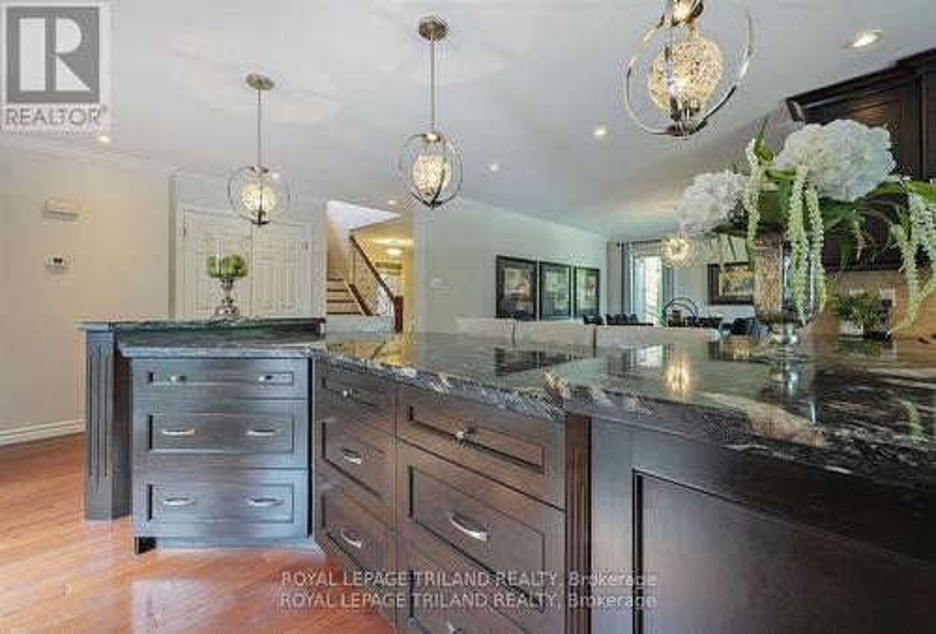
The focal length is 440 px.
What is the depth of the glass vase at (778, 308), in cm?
101.6
